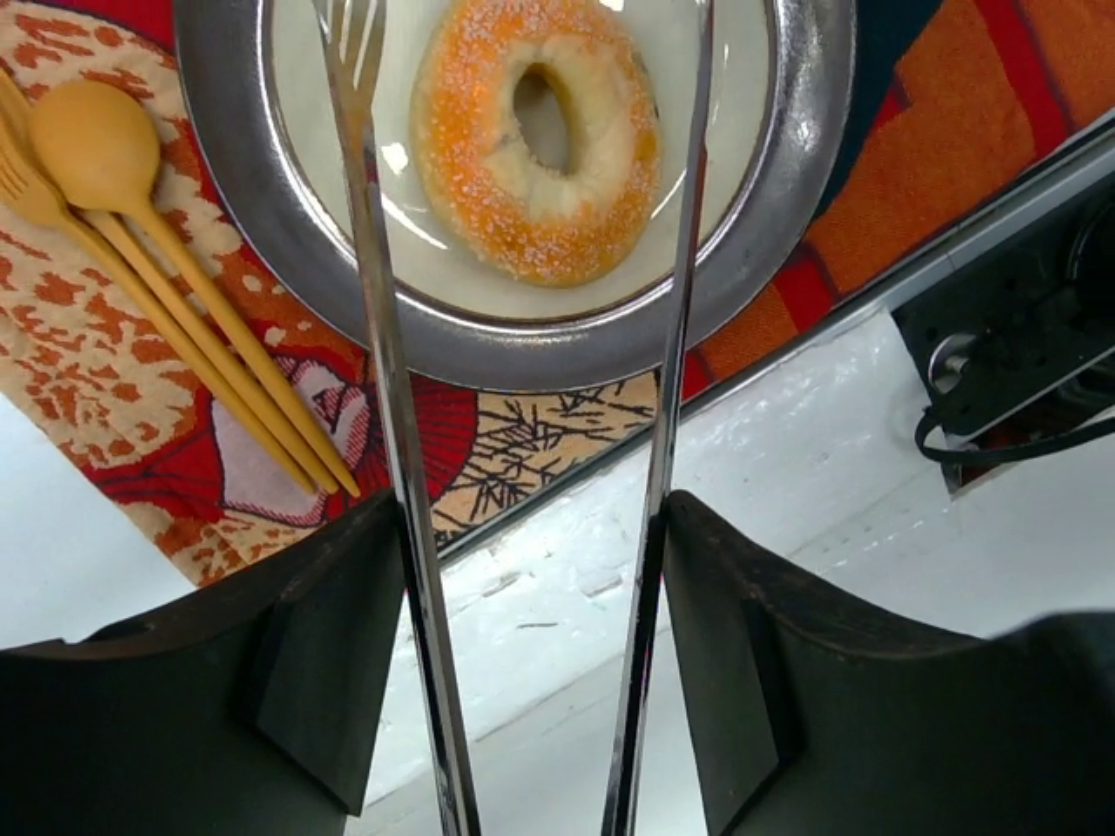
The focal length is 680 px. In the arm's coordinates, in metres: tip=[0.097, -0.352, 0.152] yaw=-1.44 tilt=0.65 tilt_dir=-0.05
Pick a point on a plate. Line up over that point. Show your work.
Plate: pixel (481, 330)
Going straight down, the gripper lands at: (508, 398)
Error right in the picture ≈ -0.009 m
Error up in the picture ≈ 0.025 m
Picture right, in the arm's axes = (cos(yaw), sin(yaw)) = (cos(-1.44), sin(-1.44)) = (0.130, -0.991)
Picture up, in the arm's axes = (-sin(yaw), cos(yaw)) = (0.991, 0.130)
Move = error right × picture right + error up × picture up = -0.009 × (0.130, -0.991) + 0.025 × (0.991, 0.130) = (0.024, 0.012) m
Goal = tip + move = (0.097, -0.352) + (0.024, 0.012) = (0.121, -0.340) m
Distance to move = √(0.024² + 0.012²) = 0.027 m
Lined up already (within 0.02 m)? 0.027 ≥ 0.02, so no
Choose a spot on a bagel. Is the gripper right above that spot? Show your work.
Bagel: pixel (554, 227)
Going straight down, the gripper lands at: (508, 398)
Error right in the picture ≈ 0.016 m
Error up in the picture ≈ 0.061 m
Picture right, in the arm's axes = (cos(yaw), sin(yaw)) = (cos(-1.44), sin(-1.44)) = (0.130, -0.991)
Picture up, in the arm's axes = (-sin(yaw), cos(yaw)) = (0.991, 0.130)
Move = error right × picture right + error up × picture up = 0.016 × (0.130, -0.991) + 0.061 × (0.991, 0.130) = (0.063, -0.008) m
Goal = tip + move = (0.097, -0.352) + (0.063, -0.008) = (0.160, -0.360) m
Distance to move = √(0.063² + (-0.008)²) = 0.064 m
Lined up (within 0.02 m)? 0.064 ≥ 0.02, so no
